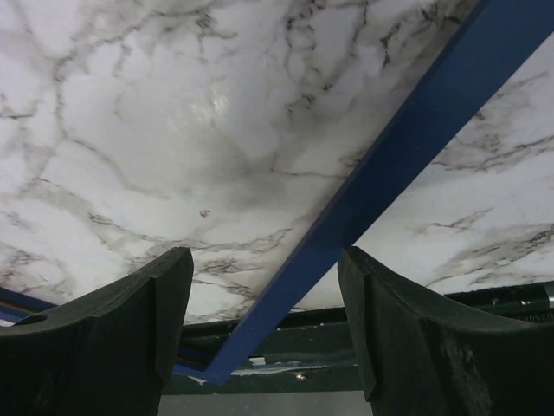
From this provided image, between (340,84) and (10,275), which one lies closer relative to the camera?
(340,84)

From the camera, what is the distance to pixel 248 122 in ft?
0.47

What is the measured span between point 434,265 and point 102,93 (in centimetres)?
18.7

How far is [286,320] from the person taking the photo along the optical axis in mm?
258

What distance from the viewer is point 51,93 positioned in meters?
0.15

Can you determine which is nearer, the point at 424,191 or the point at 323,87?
the point at 323,87

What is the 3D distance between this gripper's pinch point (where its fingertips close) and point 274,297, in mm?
72

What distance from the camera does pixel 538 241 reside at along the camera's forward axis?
16.7 cm

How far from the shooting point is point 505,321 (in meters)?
0.07

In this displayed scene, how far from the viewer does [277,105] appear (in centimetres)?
13.5

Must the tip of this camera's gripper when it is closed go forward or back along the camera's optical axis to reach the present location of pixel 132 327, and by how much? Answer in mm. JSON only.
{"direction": "back", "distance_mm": 61}

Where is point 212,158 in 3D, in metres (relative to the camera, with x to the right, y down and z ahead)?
(-0.031, -0.024, 0.158)

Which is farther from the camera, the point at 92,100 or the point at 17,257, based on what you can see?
the point at 17,257

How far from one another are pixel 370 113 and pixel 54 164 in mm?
159

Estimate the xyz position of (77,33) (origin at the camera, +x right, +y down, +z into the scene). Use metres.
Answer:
(-0.076, -0.066, 0.126)

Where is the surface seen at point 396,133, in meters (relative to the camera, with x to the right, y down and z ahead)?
(0.045, -0.030, 0.132)

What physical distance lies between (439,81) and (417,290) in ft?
0.24

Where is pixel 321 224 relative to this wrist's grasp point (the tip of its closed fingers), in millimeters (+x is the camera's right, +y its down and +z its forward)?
(27, -13, 19)

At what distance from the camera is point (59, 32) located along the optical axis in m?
0.13

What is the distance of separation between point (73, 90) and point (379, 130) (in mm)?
130

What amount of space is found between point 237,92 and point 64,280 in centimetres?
22.0

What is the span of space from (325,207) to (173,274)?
0.08m

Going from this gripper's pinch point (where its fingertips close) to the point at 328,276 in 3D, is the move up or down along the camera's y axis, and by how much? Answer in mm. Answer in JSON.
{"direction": "down", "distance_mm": 22}

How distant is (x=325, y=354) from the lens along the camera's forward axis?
0.940ft

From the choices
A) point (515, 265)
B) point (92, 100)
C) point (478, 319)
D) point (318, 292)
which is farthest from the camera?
point (318, 292)

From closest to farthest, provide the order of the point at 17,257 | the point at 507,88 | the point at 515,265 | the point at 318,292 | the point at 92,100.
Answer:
1. the point at 507,88
2. the point at 92,100
3. the point at 515,265
4. the point at 318,292
5. the point at 17,257

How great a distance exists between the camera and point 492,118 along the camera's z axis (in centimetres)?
12.7
